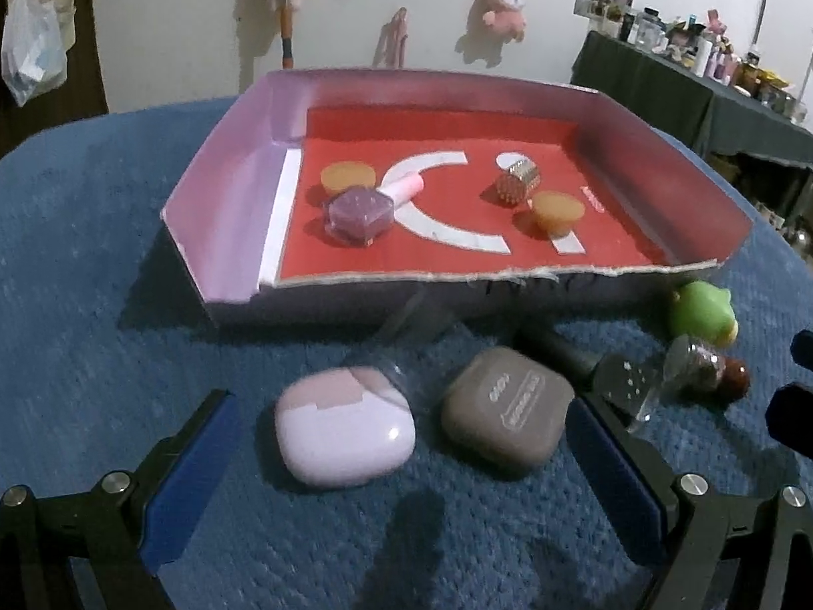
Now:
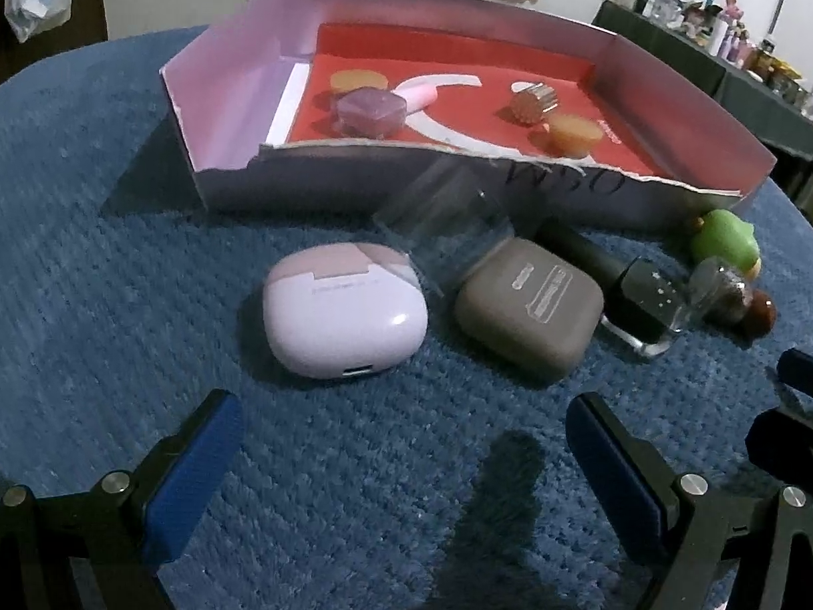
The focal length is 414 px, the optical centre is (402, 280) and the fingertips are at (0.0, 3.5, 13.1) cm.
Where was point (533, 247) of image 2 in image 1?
[510, 354]
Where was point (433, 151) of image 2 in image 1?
[415, 281]
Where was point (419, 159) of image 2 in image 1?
[403, 287]
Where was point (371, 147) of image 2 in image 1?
[358, 283]
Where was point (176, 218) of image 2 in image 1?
[189, 335]
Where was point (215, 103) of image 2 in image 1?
[213, 204]
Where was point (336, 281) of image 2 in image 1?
[336, 410]
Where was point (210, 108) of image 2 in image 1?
[209, 211]
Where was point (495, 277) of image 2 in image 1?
[474, 390]
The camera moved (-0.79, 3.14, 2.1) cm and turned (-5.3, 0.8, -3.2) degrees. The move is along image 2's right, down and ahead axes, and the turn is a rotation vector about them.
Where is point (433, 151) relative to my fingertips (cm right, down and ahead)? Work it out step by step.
Same point in image 1: (415, 281)
Lens distortion: small
Without the rotation = (415, 281) rotated by (5.3, -0.8, 3.2) degrees = (410, 243)
Disparity in y = 243 − 151 = 92 px
Pixels from centre = 243 − 280 = -37 px
Depth = (focal length × move down − pixels from centre × move ahead) ÷ disparity = (414 × 3.14 − (-37) × 2.1) ÷ 92 = (1299.96 − (-77.7)) ÷ 92 = 1377.66 ÷ 92 = 15.0 cm
Right of the camera = (x − centre x) × depth ÷ focal length = (433 − 402) × 15.0 ÷ 414 = 1.1 cm
Down from the camera = (y − centre y) × depth ÷ focal length = (151 − 280) × 15.0 ÷ 414 = -4.7 cm
Offset = (right, down, depth) − fingertips = (1.1, -4.7, 15.0) − (0.0, 3.5, 13.1) = (1.1, -8.2, 1.9) cm
Would the fingertips close on that exact spot? no
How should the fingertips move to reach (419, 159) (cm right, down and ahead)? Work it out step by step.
Same point in image 1: (403, 287)
Lens distortion: small
Without the rotation = (403, 287) rotated by (5.3, -0.8, 3.2) degrees = (398, 249)
Disparity in y = 249 − 159 = 90 px
Pixels from centre = 249 − 280 = -31 px
Depth = (focal length × move down − pixels from centre × move ahead) ÷ disparity = (414 × 3.14 − (-31) × 2.1) ÷ 90 = (1299.96 − (-65.1)) ÷ 90 = 1365.06 ÷ 90 = 15.2 cm
Right of the camera ≈ 0.6 cm
Down from the camera ≈ -4.6 cm
Offset = (right, down, depth) − fingertips = (0.6, -4.6, 15.2) − (0.0, 3.5, 13.1) = (0.6, -8.1, 2.1) cm
Would the fingertips close on that exact spot? no
